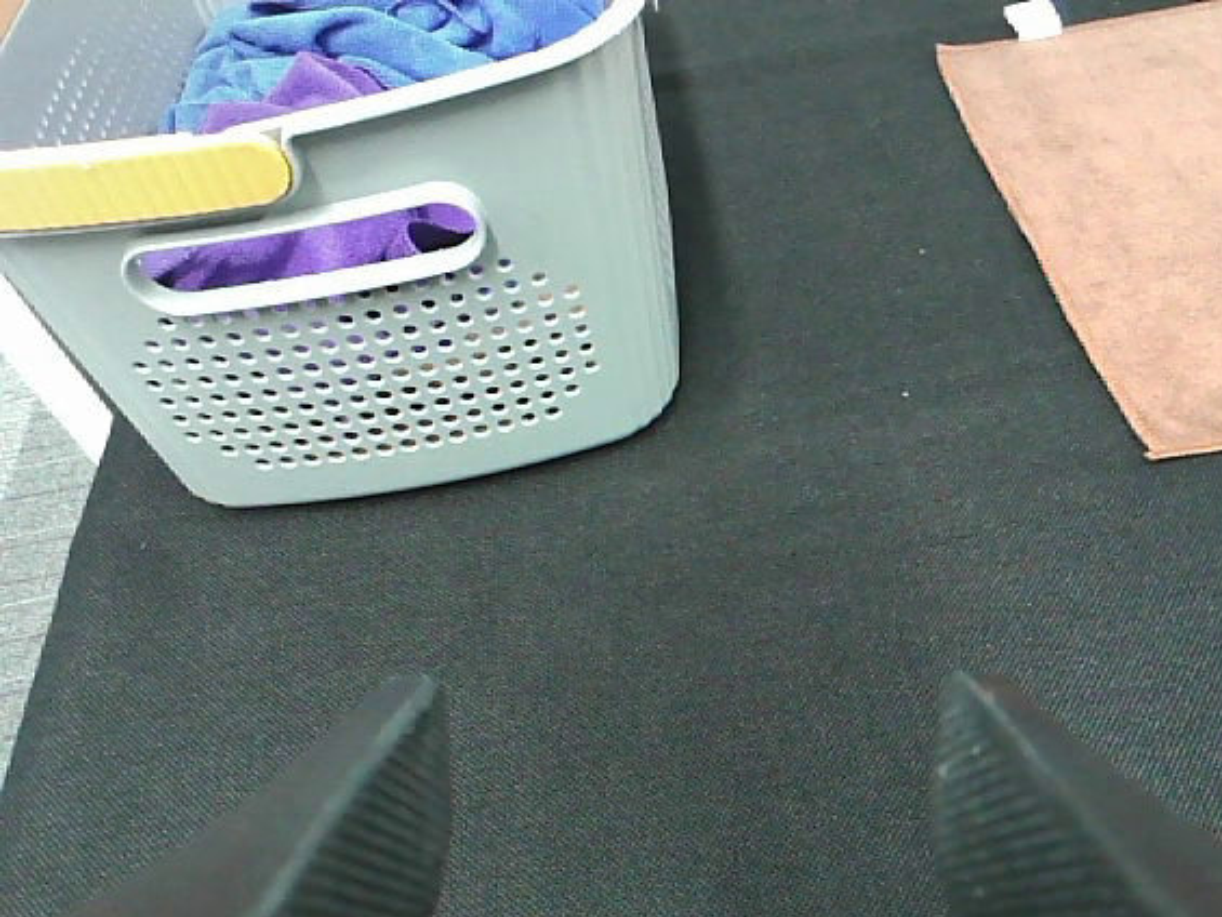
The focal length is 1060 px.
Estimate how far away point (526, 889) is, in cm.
35.5
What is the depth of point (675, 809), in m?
0.366
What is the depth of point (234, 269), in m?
0.422
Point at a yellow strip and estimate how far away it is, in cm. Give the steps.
Pixel: (141, 187)
Endpoints: (141, 139), (149, 221)
Size in the image = sqrt((149 - 141)^2 + (221 - 139)^2) = 82 px
Physical size ≈ 2.5 cm
Depth = focal length * physical size / size in the image = 1060 * 2.5 / 82 = 32.3 cm
